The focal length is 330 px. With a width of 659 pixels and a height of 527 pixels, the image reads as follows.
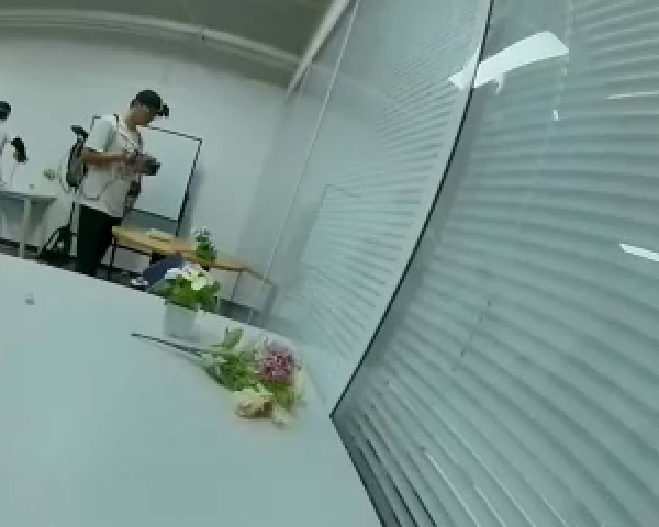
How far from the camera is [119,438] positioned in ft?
0.857

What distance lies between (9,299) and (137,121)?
200.6 cm

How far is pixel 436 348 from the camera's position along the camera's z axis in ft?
1.566

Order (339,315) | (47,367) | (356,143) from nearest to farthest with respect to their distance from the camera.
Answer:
(47,367)
(339,315)
(356,143)

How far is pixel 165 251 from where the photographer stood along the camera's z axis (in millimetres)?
1828

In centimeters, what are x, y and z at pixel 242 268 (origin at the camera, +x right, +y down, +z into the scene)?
(-57.1, 2.2, 226.5)

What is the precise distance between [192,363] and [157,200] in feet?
10.863

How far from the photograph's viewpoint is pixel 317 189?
131.5 centimetres

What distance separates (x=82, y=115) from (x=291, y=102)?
89.87 inches

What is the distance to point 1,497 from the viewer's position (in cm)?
12.1

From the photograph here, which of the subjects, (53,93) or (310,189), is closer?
(310,189)

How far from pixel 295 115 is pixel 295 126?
20.3 centimetres

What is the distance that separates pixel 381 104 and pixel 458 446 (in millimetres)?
876

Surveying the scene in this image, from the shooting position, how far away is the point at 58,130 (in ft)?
9.989

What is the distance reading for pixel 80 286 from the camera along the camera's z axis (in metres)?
0.669

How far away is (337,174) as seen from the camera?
3.777 ft

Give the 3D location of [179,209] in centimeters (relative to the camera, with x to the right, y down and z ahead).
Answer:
(-152.4, -64.4, 340.9)

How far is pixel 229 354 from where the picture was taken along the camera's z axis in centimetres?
52.0

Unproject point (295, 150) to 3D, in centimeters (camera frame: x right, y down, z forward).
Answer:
(-17.0, -65.8, 204.7)

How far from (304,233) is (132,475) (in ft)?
3.662

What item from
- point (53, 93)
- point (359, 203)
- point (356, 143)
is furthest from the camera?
point (53, 93)

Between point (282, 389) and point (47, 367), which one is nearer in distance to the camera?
point (47, 367)
